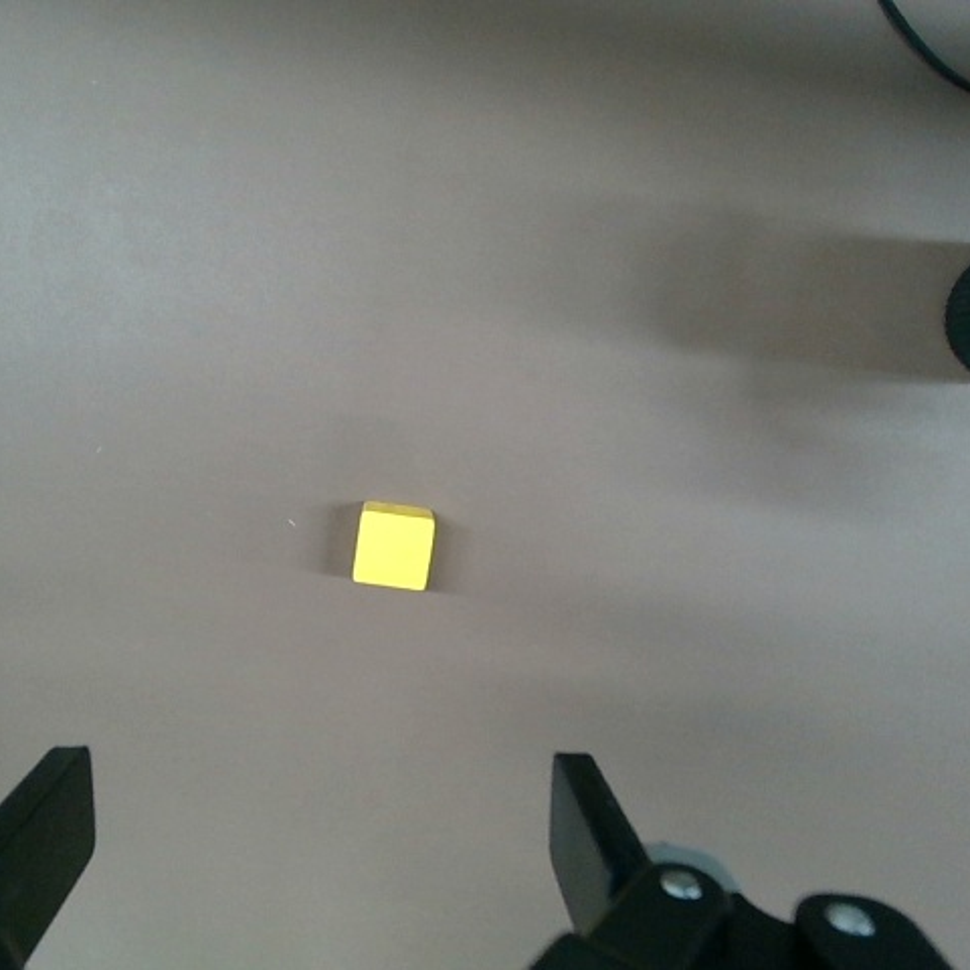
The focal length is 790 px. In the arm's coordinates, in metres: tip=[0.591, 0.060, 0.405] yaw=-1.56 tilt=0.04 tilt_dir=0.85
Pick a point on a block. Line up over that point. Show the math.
Block: pixel (393, 546)
Where the gripper would land: (373, 527)
Gap right in the image ≈ 0.013 m
Gap up in the image ≈ -0.012 m
Image right, in the arm's axes = (cos(yaw), sin(yaw)) = (cos(-1.56), sin(-1.56)) = (0.011, -1.000)
Image up, in the arm's axes = (-sin(yaw), cos(yaw)) = (1.000, 0.011)
Move = gap right × image right + gap up × image up = 0.013 × (0.011, -1.000) + (-0.012) × (1.000, 0.011) = (-0.012, -0.013) m
Target = tip + move = (0.591, 0.060) + (-0.012, -0.013) = (0.579, 0.047) m
Distance to move = √((-0.012)² + (-0.013)²) = 0.018 m
Lined up to begin with (within 0.02 m)? 0.018 < 0.02, so yes
